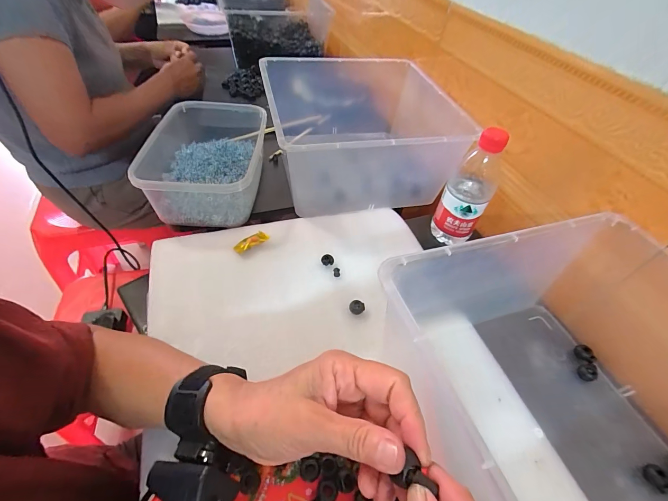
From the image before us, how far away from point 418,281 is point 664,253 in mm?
261

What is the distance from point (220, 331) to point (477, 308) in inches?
12.10

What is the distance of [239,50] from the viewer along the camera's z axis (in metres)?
0.839

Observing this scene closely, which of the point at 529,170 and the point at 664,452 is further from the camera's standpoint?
the point at 529,170

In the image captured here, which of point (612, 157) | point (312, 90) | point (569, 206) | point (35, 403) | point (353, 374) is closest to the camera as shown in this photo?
point (353, 374)

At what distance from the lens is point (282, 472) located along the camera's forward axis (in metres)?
0.280

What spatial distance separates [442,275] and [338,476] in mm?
198

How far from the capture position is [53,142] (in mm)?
574

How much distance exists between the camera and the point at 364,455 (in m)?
0.173

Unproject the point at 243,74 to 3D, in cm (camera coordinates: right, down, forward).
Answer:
(-22.7, -44.1, 80.4)

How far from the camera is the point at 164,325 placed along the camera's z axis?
1.233 feet

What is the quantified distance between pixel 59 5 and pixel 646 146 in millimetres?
844

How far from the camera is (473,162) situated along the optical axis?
435 mm

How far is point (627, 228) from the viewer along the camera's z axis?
13.57 inches

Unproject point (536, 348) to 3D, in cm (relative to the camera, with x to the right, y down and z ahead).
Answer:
(24.7, 12.0, 39.2)

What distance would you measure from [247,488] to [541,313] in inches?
15.79

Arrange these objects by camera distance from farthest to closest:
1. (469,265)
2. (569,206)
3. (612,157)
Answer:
(569,206), (612,157), (469,265)

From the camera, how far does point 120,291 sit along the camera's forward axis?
0.678 m

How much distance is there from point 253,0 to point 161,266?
96.4 cm

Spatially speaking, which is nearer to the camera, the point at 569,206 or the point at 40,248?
the point at 569,206

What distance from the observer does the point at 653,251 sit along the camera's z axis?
13.09 inches

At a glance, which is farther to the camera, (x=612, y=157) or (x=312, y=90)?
(x=312, y=90)

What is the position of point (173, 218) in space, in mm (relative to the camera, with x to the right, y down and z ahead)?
(-238, -47, 475)
